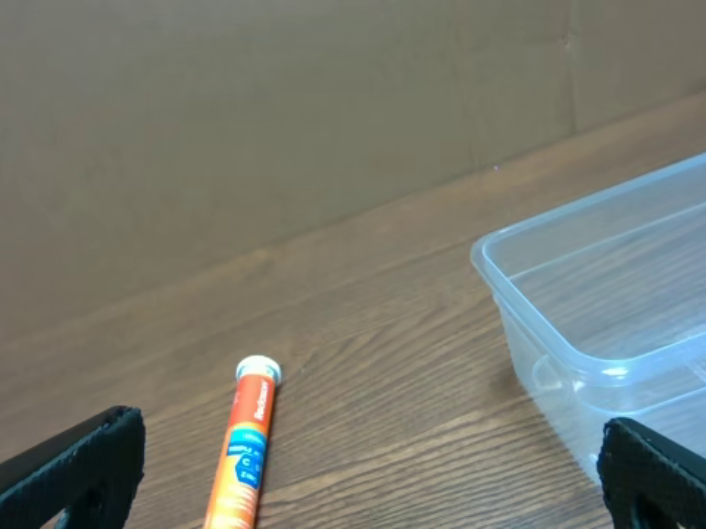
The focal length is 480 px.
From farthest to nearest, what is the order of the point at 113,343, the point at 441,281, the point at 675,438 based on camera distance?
the point at 113,343 → the point at 441,281 → the point at 675,438

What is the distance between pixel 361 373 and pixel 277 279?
20.8 centimetres

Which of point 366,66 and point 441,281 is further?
point 366,66

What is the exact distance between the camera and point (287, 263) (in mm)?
567

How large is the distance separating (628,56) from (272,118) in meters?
0.456

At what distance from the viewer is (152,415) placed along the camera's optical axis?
404 mm

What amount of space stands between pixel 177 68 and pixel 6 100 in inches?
6.99

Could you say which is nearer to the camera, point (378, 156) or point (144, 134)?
point (144, 134)

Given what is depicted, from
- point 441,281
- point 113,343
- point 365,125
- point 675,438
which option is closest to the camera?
point 675,438

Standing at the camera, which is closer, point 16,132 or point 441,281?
point 441,281

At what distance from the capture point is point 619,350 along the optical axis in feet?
0.999

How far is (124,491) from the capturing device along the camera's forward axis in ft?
0.296

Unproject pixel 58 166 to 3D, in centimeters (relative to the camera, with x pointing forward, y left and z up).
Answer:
(54.6, 33.1, 11.0)

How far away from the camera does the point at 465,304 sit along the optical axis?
0.398 metres

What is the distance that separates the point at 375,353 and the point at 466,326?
7.5cm

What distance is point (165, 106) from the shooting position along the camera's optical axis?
0.535 meters

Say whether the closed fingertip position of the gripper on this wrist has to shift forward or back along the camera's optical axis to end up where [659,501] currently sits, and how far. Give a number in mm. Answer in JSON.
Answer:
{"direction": "back", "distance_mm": 20}

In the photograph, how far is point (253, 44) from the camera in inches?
20.52

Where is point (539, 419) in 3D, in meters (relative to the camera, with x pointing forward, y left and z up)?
(0.282, -0.112, -0.093)

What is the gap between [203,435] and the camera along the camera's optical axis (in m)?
0.363

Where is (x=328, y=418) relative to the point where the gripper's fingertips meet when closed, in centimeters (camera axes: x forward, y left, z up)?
(24.4, 2.0, -7.5)

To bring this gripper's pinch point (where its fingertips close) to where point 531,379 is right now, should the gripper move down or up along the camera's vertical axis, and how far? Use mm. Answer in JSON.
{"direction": "down", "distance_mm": 37}

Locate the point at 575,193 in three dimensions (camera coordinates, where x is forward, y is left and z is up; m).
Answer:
(0.500, -0.238, 0.076)

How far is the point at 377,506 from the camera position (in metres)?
0.268

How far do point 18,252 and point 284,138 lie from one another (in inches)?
13.68

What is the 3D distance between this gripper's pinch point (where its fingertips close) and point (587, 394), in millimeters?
126

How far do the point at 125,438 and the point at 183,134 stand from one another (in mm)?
518
